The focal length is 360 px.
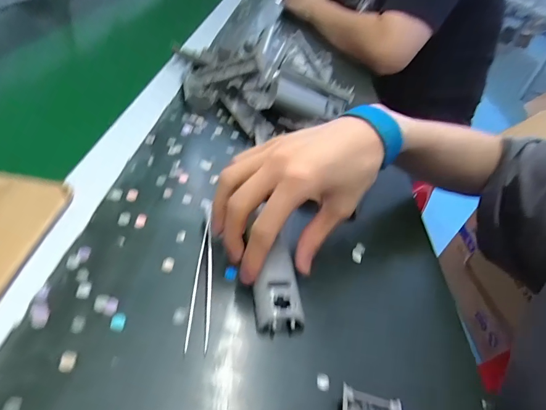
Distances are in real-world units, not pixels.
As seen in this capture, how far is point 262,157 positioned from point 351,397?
16.4 centimetres

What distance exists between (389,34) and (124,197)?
64.2 centimetres

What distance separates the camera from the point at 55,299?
0.746 ft

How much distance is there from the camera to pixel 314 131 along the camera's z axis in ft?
0.89

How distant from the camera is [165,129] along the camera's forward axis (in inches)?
15.56

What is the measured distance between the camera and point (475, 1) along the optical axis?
2.205 ft

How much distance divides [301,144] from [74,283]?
181 mm

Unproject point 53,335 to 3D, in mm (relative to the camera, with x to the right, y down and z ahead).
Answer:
(-130, 78, 212)

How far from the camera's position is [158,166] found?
1.137ft

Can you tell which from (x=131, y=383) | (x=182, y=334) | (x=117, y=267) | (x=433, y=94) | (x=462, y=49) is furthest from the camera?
(x=433, y=94)

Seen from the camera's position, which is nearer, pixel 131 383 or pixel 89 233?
pixel 131 383

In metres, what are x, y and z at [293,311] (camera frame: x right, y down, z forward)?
(0.014, 0.072, 0.243)

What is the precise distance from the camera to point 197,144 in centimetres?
38.9

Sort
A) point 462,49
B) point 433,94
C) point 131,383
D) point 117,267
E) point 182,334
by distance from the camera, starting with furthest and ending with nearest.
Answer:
point 433,94 > point 462,49 > point 117,267 > point 182,334 > point 131,383

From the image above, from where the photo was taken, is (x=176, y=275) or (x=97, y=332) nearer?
(x=97, y=332)

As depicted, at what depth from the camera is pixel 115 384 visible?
0.20 m

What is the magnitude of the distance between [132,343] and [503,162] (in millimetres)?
357

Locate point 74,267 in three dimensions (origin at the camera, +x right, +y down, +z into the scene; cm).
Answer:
(-13.8, 4.4, 24.8)

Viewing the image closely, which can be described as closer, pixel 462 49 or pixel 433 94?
pixel 462 49

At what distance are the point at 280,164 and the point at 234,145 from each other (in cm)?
16.6

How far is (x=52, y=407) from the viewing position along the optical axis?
18.5 cm

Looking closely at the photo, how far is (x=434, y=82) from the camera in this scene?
79.0cm

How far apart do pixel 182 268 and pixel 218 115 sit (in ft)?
0.79
